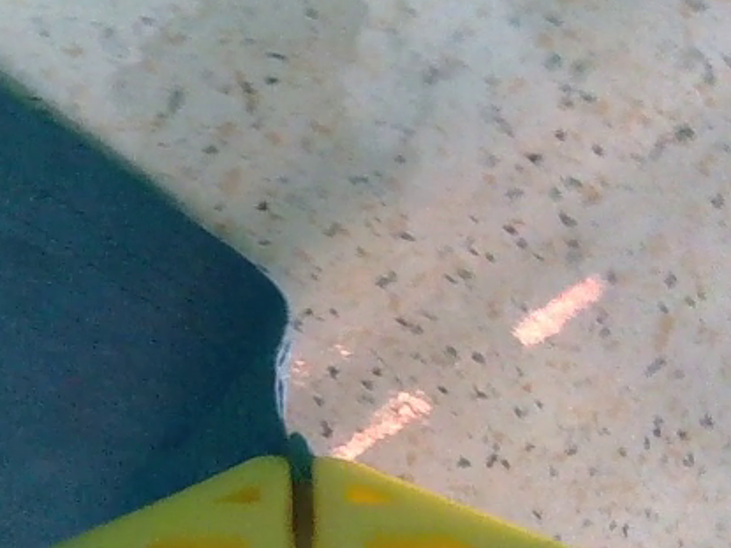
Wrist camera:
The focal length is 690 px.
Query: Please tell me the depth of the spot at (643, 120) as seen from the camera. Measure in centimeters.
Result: 12.6 cm
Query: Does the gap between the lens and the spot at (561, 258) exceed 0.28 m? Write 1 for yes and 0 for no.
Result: 0
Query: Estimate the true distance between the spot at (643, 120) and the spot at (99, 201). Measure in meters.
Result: 0.097 m
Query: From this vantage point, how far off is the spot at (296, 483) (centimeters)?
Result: 8.3 cm
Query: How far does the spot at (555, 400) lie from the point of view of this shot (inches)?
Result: 5.7 in
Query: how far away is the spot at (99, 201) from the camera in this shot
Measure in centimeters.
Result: 11.7 cm
